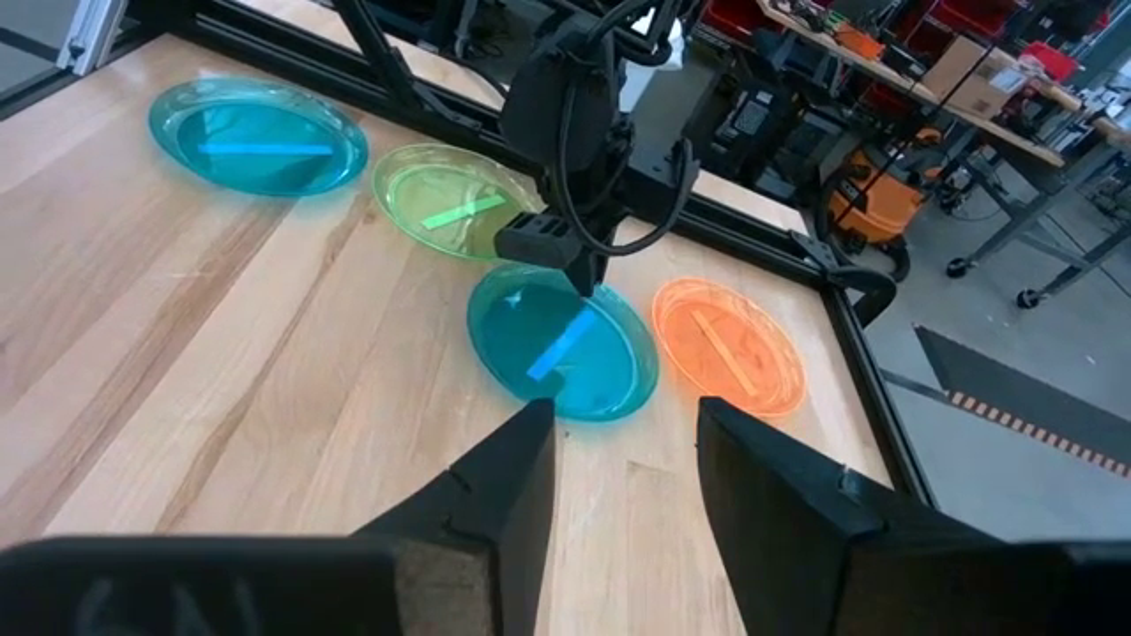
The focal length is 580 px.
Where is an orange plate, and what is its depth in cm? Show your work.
Pixel: (720, 336)
Endpoints: (667, 285), (792, 410)
Apparent size = √((792 − 667)² + (410 − 285)²) = 177 px
Actual size ≈ 15.6 cm
Distance = focal length × actual size / apparent size = 580 × 15.6 / 177 = 51.1 cm
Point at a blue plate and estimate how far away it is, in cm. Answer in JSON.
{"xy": [250, 131], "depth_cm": 46.2}
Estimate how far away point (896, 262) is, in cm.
299.4
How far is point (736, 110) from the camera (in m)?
2.592
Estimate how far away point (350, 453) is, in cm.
32.0
